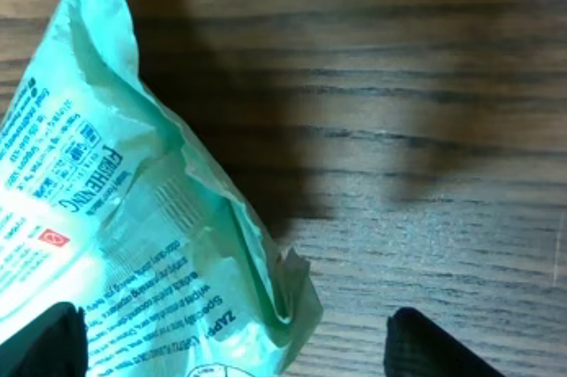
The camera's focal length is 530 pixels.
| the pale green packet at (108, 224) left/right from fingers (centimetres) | 2.5 left |
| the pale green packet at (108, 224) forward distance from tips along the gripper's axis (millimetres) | 11 |
